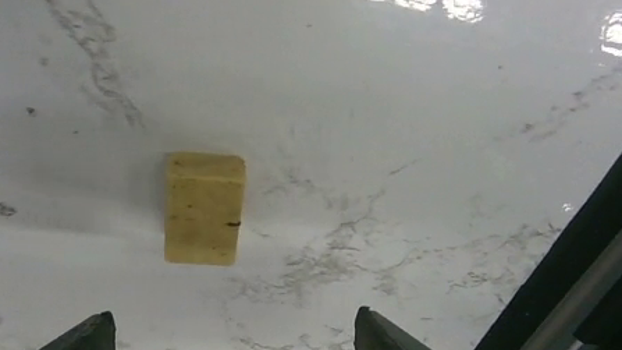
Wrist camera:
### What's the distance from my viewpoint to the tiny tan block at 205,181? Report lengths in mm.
The depth is 148 millimetres.

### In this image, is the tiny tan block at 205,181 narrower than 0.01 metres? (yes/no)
no

